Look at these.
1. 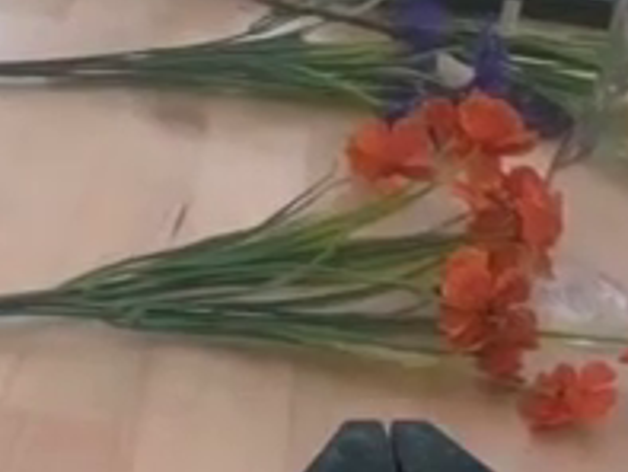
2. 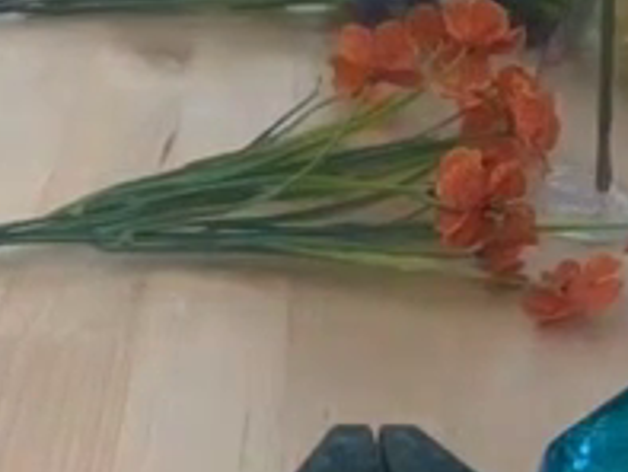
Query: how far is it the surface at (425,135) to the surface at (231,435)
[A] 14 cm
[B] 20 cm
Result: [A] 14 cm
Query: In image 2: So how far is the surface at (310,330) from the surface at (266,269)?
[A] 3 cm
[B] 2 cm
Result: [A] 3 cm
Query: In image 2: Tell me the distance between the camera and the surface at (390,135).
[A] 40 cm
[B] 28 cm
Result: [A] 40 cm
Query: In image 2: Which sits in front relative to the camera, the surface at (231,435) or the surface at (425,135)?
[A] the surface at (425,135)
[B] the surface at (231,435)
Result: [B] the surface at (231,435)
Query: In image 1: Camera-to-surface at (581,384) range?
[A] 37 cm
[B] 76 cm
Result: [A] 37 cm
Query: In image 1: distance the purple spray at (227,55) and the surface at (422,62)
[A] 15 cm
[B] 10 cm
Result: [B] 10 cm
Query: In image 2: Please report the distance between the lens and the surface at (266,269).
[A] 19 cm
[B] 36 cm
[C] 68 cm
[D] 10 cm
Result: [B] 36 cm
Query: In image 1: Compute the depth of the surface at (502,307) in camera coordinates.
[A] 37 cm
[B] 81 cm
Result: [A] 37 cm
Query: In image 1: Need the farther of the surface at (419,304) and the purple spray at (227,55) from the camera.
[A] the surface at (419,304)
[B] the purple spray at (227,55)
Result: [B] the purple spray at (227,55)
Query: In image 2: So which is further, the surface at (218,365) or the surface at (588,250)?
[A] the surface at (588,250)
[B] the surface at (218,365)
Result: [A] the surface at (588,250)
